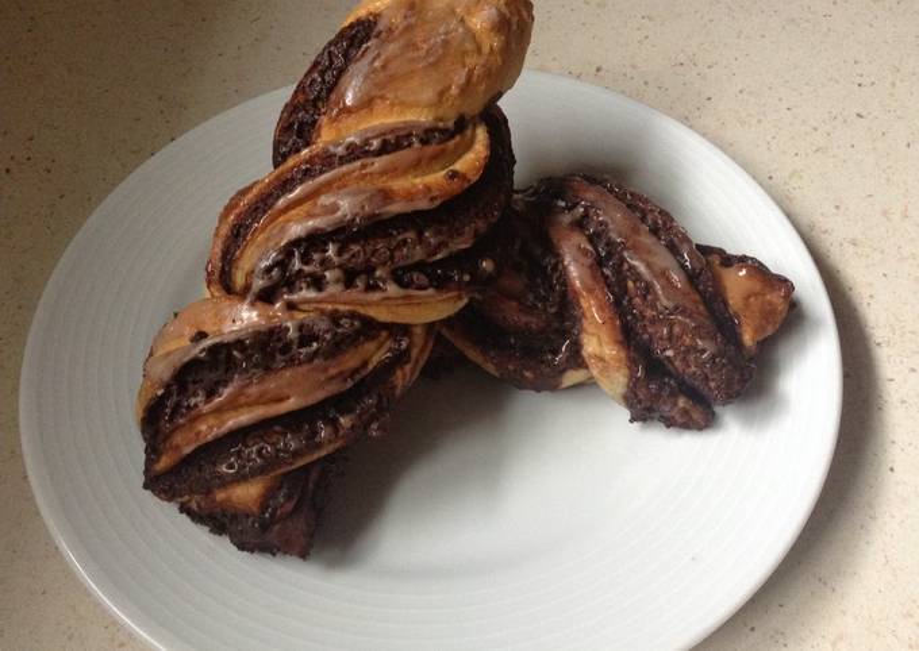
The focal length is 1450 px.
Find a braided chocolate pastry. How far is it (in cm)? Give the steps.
Position in the image: (619, 305)
Opposite edges: (500, 276), (765, 338)
Size in the image = sqrt((765 - 500)^2 + (338 - 276)^2) = 272 px
Physical size: about 8.0 cm
Depth = focal length * physical size / size in the image = 1450 * 8.0 / 272 = 42.6 cm
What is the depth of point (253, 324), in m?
0.39
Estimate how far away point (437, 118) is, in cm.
39.5
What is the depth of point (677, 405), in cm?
42.5
